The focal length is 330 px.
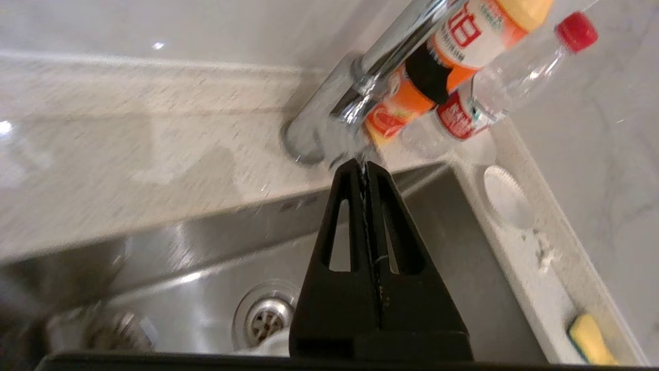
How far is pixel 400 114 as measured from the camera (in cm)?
32.7

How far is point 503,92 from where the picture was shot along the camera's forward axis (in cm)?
32.6

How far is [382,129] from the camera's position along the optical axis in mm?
352

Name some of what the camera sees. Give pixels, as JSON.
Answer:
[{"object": "sink", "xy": [206, 257]}, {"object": "tap", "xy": [361, 88]}]

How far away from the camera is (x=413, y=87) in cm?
29.9

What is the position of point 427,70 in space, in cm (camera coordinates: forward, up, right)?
(28.4, 9.9, 8.3)

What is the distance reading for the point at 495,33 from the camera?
246mm

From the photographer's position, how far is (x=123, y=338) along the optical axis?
0.376 metres

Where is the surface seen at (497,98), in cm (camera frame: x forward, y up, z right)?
(32.9, 8.7, 16.7)

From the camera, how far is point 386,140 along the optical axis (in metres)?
0.373

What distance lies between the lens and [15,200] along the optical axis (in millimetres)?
208
